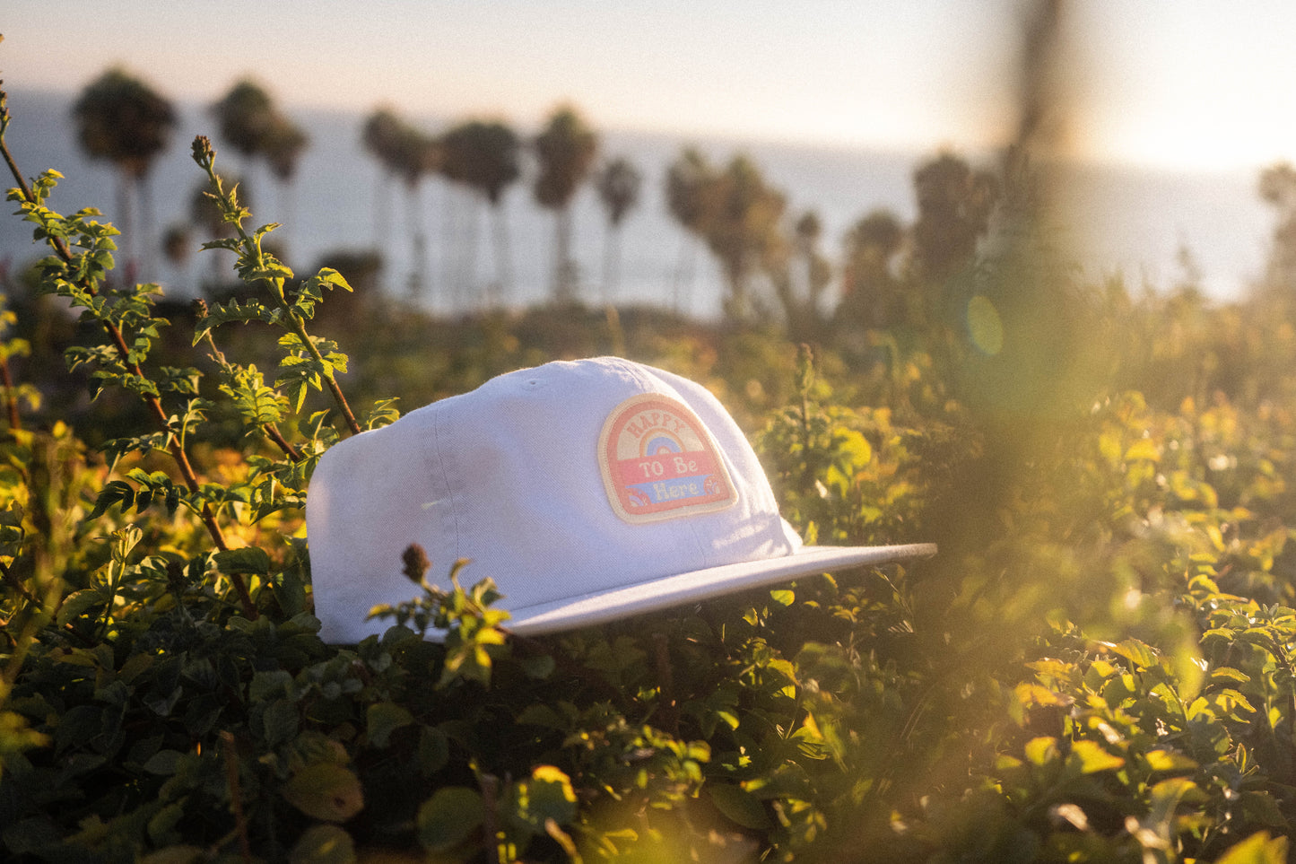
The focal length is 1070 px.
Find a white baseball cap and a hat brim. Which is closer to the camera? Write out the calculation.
White baseball cap: pixel (555, 502), depth ≈ 45.5 cm
Hat brim: pixel (699, 587), depth ≈ 41.0 cm
Comparison: 41.0 < 45.5
Closer to the camera: hat brim
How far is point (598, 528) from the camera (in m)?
0.454
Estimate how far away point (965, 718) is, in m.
0.427
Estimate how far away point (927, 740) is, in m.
0.417
